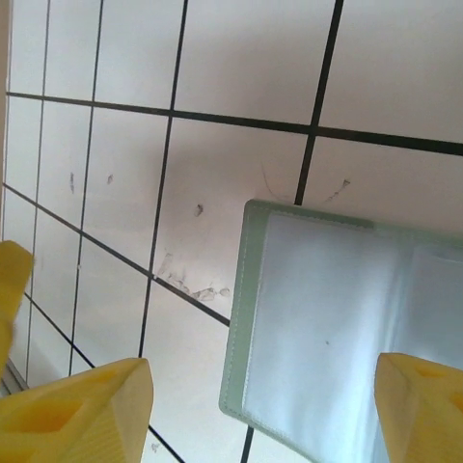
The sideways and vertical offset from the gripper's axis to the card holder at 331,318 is 30 millimetres right and 27 millimetres down.
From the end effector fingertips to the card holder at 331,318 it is 69 millimetres.
